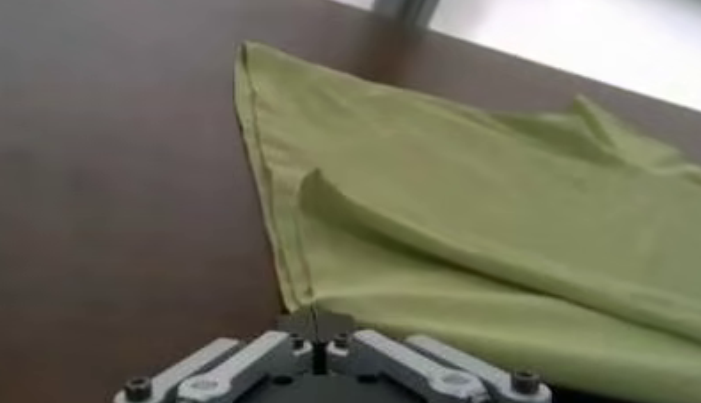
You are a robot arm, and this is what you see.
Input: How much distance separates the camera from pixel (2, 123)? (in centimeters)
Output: 30.8cm.
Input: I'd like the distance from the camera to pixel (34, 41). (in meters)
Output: Approximately 0.384m.
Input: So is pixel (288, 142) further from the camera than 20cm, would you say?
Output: Yep
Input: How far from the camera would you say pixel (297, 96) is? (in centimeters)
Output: 43.8cm.
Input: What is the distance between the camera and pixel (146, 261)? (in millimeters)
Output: About 275mm from the camera.
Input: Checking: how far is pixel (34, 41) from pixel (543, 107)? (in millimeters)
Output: 499mm
